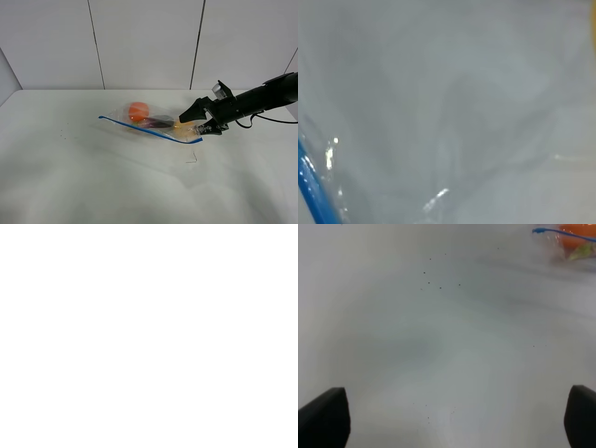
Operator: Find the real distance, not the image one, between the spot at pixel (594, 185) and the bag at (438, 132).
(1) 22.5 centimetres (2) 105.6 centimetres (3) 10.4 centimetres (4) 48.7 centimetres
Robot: 3
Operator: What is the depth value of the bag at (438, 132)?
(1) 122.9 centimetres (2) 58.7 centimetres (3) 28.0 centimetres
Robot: 3
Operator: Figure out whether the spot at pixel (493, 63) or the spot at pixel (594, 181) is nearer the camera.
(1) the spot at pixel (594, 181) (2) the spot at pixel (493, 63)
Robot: 1
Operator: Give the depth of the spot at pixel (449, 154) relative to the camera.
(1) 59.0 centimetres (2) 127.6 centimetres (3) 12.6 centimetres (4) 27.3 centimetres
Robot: 4
